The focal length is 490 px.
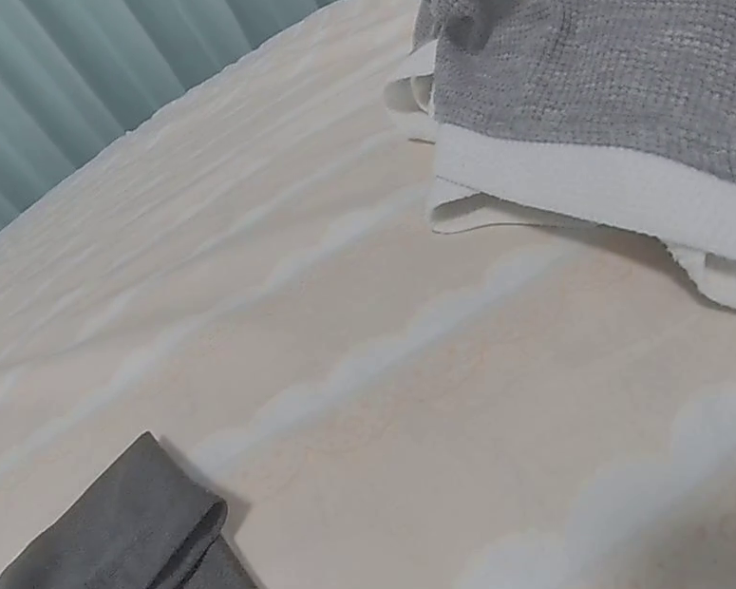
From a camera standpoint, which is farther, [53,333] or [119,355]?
[53,333]

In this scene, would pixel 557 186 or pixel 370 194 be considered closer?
pixel 557 186

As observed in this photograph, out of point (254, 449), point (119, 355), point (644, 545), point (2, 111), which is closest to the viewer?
point (644, 545)

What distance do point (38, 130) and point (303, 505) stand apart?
1.396 meters

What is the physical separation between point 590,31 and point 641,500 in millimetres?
144

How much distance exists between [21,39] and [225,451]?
4.468ft

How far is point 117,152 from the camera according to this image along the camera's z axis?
753 mm

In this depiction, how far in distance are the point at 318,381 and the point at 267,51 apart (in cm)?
78.0

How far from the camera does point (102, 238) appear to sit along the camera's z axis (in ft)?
1.270

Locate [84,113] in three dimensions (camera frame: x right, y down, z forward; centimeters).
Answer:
(-70.7, -50.9, 114.8)

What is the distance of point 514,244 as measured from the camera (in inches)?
6.74

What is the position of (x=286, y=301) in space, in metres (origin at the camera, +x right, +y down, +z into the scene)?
(-0.032, 0.002, 0.195)

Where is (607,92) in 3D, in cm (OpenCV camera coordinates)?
(7.6, -6.4, 15.1)

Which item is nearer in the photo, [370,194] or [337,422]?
[337,422]

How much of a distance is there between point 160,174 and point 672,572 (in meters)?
0.496

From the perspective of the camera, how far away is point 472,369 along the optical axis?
0.447 ft

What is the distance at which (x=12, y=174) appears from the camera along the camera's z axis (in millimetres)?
1133

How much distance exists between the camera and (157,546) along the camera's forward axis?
0.107 metres

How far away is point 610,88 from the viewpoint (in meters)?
0.151

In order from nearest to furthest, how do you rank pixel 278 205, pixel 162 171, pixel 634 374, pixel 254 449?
pixel 634 374 < pixel 254 449 < pixel 278 205 < pixel 162 171

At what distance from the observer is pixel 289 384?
0.157 metres

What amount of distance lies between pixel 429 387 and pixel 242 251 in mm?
143

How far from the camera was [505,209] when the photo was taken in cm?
18.3
